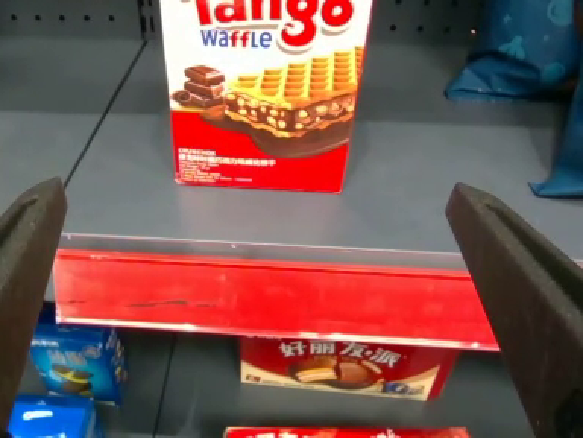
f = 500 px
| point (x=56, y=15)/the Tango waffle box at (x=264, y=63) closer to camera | Tango waffle box at (x=264, y=63) |
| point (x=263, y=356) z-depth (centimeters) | 64.3 |
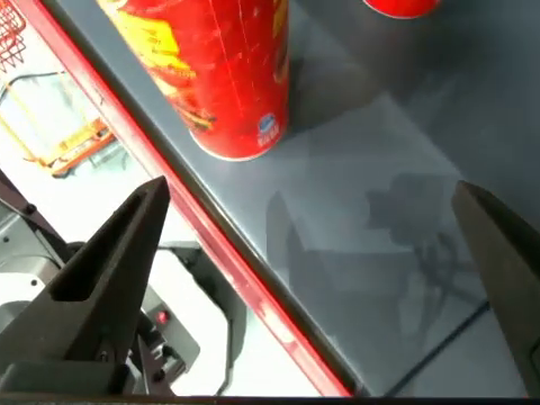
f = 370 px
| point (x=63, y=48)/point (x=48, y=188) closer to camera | point (x=63, y=48) |
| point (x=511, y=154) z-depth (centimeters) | 25.7 |
